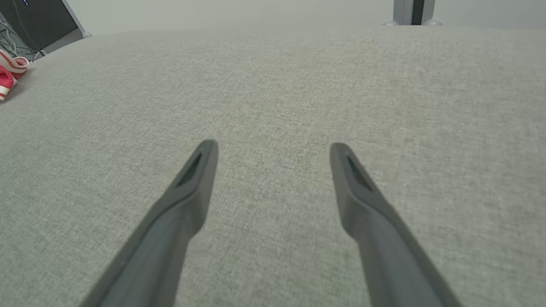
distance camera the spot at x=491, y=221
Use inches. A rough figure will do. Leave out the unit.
5
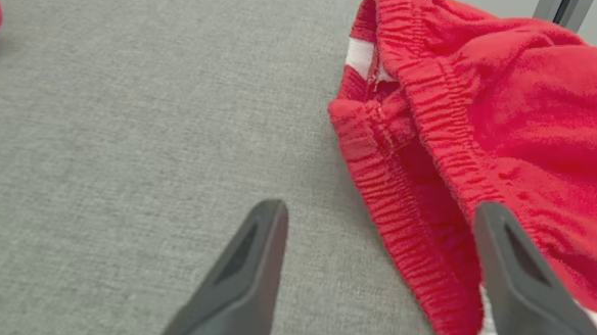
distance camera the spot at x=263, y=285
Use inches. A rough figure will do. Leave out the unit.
3
